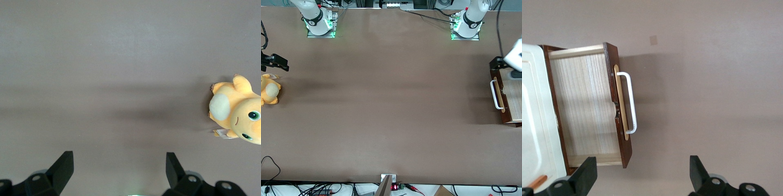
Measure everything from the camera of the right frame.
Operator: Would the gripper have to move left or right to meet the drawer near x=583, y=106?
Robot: left
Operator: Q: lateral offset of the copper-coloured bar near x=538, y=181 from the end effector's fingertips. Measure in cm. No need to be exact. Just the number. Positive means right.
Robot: -24
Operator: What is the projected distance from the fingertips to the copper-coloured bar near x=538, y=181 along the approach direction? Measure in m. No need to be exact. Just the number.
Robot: 0.16
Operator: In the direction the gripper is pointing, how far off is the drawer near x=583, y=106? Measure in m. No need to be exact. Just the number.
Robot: 0.29
